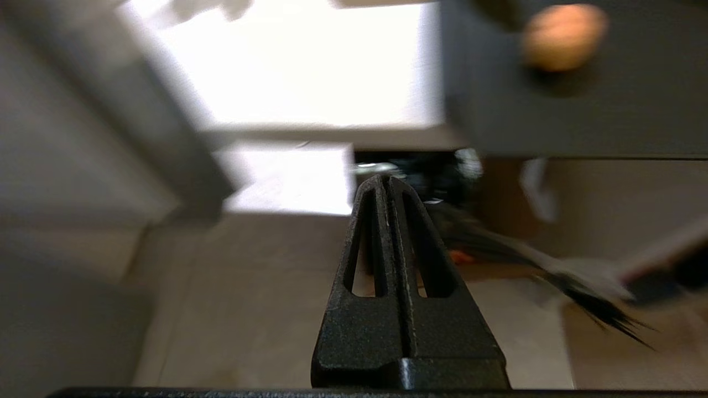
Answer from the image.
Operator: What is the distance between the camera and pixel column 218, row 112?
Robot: Along the camera's viewing axis, pixel column 218, row 112 is 469mm out.
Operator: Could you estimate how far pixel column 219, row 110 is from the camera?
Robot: Looking through the camera, pixel column 219, row 110 is about 471mm away.
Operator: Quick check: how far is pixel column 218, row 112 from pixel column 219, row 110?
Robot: A string stretched from pixel column 218, row 112 to pixel column 219, row 110 would measure 3mm.
